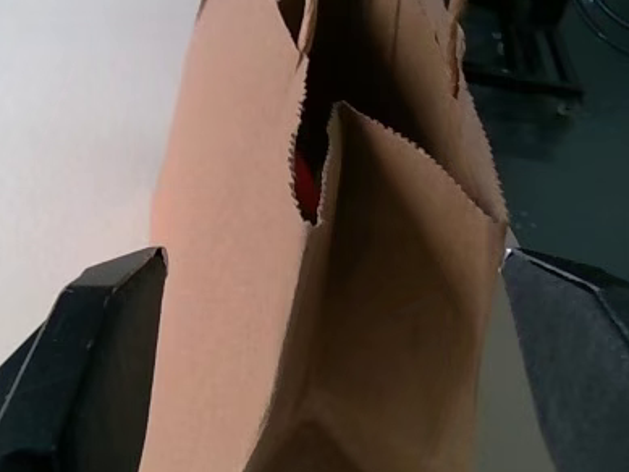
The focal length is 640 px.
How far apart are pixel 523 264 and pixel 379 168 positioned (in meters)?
0.03

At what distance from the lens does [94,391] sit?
2.62 inches

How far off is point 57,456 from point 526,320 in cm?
6.7

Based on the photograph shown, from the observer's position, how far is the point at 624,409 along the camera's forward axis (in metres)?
0.07

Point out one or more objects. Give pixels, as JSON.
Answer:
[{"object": "paper bag", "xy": [317, 332]}]

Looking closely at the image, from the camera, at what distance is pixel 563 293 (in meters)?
0.09

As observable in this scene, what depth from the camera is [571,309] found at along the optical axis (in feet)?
0.27

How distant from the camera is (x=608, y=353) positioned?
7.4cm

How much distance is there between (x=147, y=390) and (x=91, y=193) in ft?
0.74

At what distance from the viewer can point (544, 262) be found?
9.2 cm

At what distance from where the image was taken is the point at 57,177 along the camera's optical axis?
304 millimetres

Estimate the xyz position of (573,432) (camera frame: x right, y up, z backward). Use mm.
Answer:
(32, -25, -81)

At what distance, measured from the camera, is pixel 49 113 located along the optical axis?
343 millimetres

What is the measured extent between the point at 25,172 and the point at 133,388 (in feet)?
0.84

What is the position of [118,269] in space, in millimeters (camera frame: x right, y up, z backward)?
(-27, -5, -87)
